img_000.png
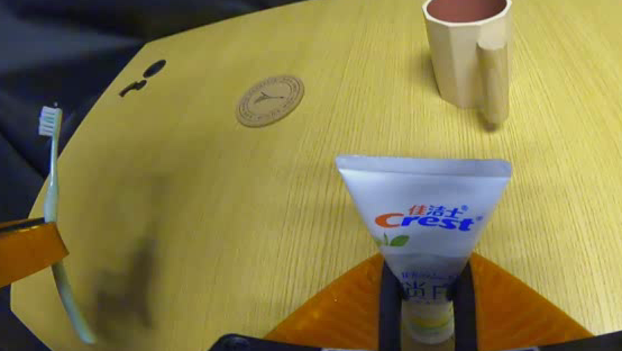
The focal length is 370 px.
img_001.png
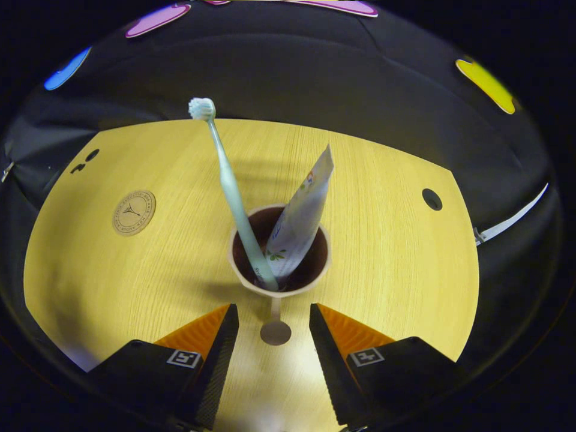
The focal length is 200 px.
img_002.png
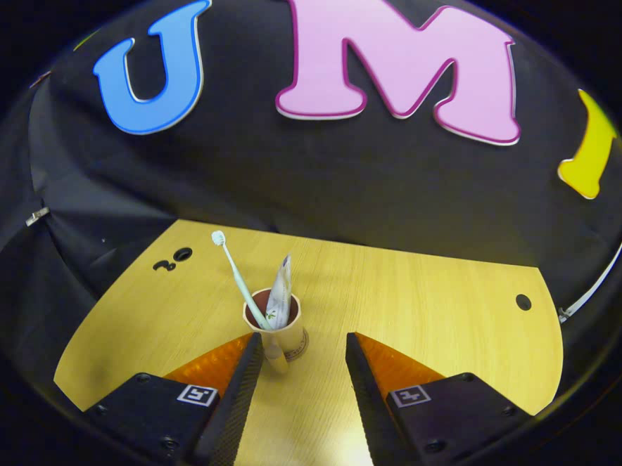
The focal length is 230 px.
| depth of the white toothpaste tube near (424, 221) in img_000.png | 10.1 cm. |
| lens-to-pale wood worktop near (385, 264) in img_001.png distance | 24.6 cm. |
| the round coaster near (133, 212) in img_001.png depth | 24.5 cm. |
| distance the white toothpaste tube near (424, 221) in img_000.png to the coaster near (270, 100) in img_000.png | 38.1 cm. |
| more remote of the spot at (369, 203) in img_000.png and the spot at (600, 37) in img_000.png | The spot at (600, 37) in img_000.png. |
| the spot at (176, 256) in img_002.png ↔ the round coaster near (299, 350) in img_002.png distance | 41.6 cm. |
